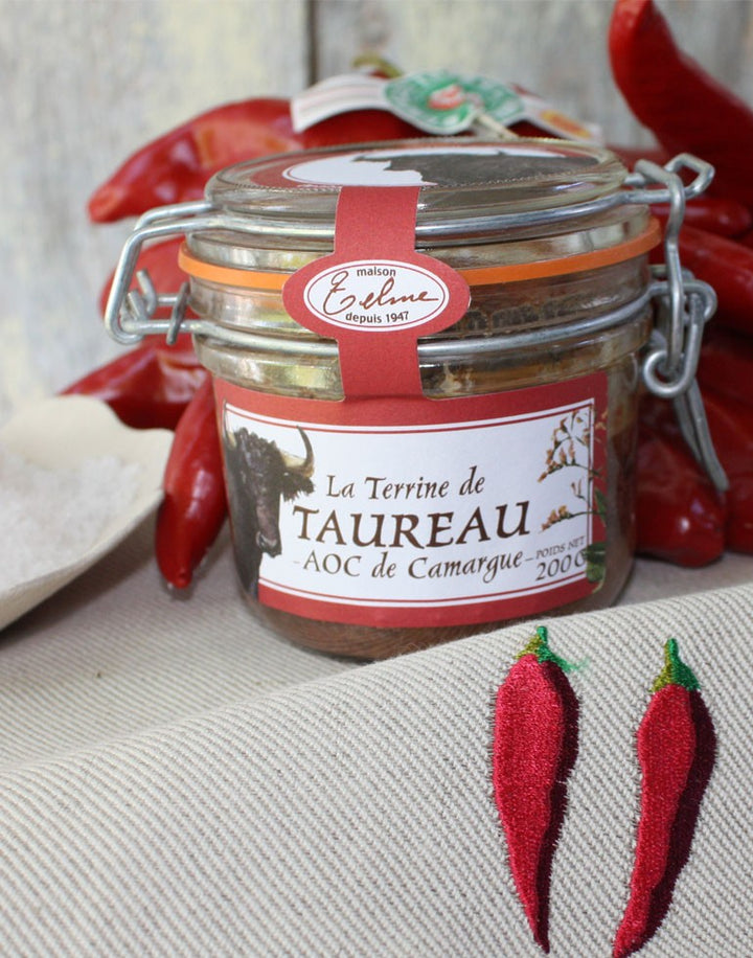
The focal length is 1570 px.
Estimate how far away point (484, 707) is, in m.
0.25
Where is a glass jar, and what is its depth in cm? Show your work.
Position in the image: (480, 394)
Opposite edges: (421, 645), (426, 143)
Apparent size = √((426 − 421)² + (645 − 143)²) = 502 px
Physical size ≈ 8.9 cm
Distance from the camera = focal length × physical size / apparent size = 1570 × 8.9 / 502 = 27.8 cm
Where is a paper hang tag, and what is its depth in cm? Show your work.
Position in the image: (435, 104)
Opposite edges: (297, 95), (598, 127)
Apparent size = √((598 − 297)² + (127 − 95)²) = 303 px
Physical size ≈ 6.7 cm
Distance from the camera = focal length × physical size / apparent size = 1570 × 6.7 / 303 = 34.7 cm
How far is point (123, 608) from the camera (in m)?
0.33
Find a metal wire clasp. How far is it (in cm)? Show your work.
Position in the image: (679, 311)
Opposite edges: (666, 166), (720, 489)
Apparent size = √((720 − 666)² + (489 − 166)²) = 327 px
Physical size ≈ 6.2 cm
Distance from the camera = focal length × physical size / apparent size = 1570 × 6.2 / 327 = 29.8 cm
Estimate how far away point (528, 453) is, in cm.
27.6
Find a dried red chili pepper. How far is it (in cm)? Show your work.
Position in the image: (226, 147)
Opposite edges: (94, 191), (395, 116)
Apparent size = √((395 − 94)² + (191 − 116)²) = 310 px
Physical size ≈ 7.1 cm
Distance from the camera = focal length × physical size / apparent size = 1570 × 7.1 / 310 = 36.0 cm
